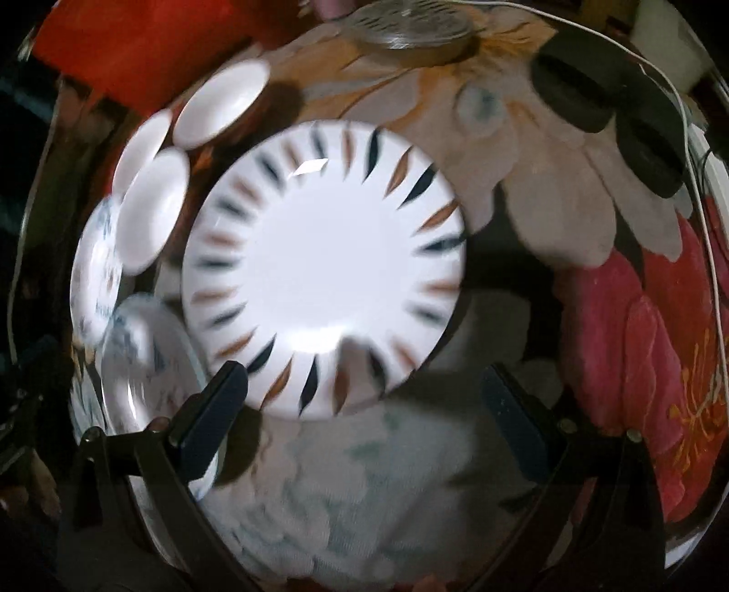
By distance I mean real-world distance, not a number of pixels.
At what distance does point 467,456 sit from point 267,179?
0.859 feet

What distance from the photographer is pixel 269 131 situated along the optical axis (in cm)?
23.9

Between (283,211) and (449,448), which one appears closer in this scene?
(449,448)

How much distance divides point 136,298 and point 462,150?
0.31m

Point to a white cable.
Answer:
[715,283]

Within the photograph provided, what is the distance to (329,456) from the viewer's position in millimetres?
180

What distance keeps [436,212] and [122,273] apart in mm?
284

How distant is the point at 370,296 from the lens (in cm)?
19.1

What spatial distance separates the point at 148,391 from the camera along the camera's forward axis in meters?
0.21

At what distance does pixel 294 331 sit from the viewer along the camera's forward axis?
197 millimetres

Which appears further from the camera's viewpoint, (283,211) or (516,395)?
(283,211)

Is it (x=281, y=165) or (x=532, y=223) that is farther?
(x=281, y=165)

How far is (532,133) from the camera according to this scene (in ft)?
0.62

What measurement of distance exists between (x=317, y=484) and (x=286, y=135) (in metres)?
0.28

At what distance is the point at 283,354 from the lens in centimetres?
19.0

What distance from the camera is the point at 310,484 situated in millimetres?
178

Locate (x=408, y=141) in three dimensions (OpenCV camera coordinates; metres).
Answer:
(0.040, -0.124, 0.208)

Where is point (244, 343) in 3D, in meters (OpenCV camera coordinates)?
(-0.086, 0.040, 0.193)
